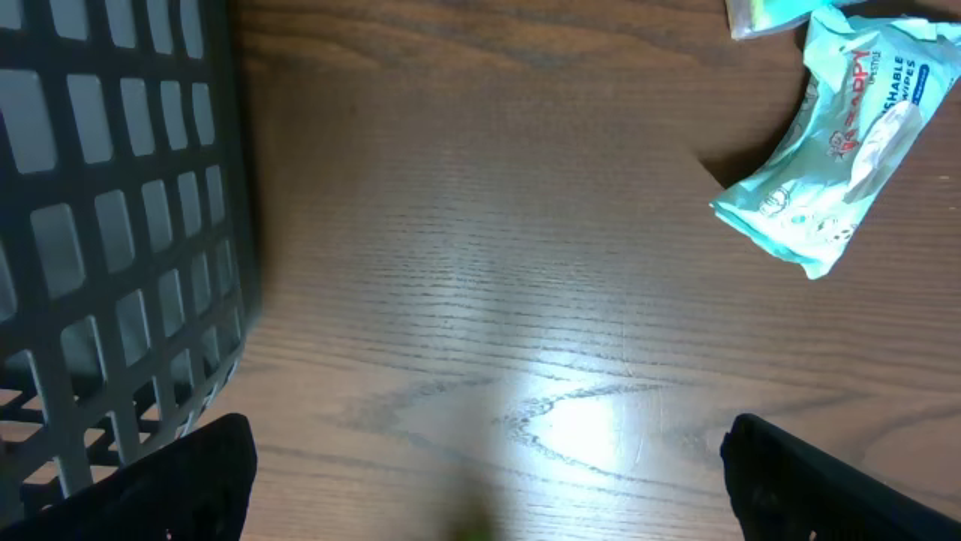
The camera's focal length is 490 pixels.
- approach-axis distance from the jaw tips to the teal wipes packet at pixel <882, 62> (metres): 0.144
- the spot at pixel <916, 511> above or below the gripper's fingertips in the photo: below
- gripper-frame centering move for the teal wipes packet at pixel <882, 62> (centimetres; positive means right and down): (+16.3, -6.2)
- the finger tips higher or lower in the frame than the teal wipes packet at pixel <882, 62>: lower
